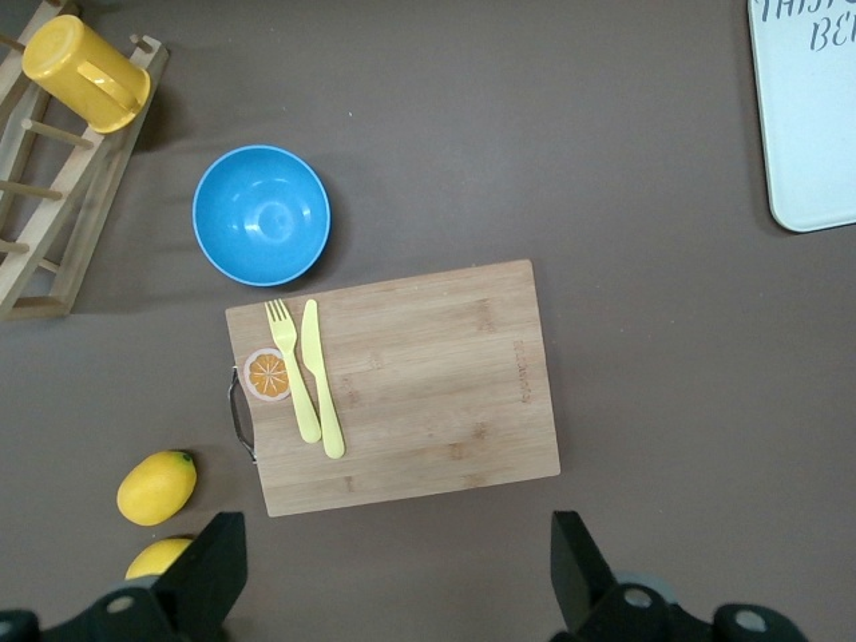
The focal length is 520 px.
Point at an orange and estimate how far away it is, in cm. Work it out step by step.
Position in the image: (265, 377)
Endpoints: (258, 349), (271, 400)
Size in the image = sqrt((271 - 258)^2 + (400 - 349)^2) = 53 px
Real size ≈ 5.6 cm
Depth = focal length * real size / size in the image = 520 * 5.6 / 53 = 54.9 cm
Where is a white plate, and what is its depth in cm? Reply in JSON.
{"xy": [804, 39], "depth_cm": 52.3}
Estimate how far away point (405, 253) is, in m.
0.55
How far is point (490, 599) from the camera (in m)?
0.59
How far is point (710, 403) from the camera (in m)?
0.56
